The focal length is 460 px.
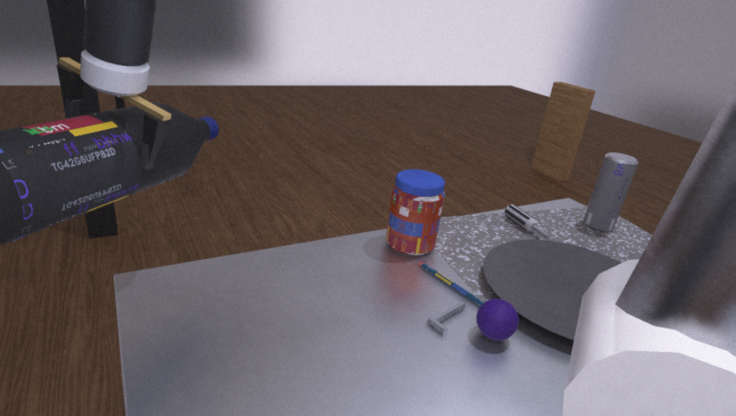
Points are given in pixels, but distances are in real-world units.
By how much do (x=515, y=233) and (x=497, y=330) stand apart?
0.31m

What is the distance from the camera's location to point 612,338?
0.25 metres

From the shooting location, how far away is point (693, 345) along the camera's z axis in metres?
0.22

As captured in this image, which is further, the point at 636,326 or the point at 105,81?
the point at 105,81

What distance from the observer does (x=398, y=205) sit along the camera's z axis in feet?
2.16

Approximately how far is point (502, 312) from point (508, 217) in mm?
354

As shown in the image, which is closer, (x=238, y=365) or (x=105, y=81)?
(x=105, y=81)

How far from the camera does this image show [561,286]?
25.24 inches

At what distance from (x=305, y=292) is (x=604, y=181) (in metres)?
0.55

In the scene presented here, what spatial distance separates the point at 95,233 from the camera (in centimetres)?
188.8

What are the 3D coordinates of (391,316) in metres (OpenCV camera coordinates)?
(0.028, 0.130, 0.550)

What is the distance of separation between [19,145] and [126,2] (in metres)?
0.14

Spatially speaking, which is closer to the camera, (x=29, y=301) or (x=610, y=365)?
(x=610, y=365)

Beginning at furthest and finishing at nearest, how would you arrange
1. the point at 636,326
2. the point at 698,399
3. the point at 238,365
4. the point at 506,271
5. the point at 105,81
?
the point at 506,271 → the point at 238,365 → the point at 105,81 → the point at 636,326 → the point at 698,399

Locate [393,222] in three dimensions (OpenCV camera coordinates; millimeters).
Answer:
(37, 21, 675)

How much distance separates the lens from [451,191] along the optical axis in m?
2.74

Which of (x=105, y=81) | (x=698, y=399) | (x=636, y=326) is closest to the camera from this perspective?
(x=698, y=399)

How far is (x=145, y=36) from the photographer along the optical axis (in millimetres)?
405

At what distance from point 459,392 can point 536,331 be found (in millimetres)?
152

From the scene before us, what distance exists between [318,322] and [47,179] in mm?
297

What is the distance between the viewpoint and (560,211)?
2.915ft

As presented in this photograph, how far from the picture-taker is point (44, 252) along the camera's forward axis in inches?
69.62

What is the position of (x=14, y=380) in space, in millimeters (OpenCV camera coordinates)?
(-939, 460, 1227)
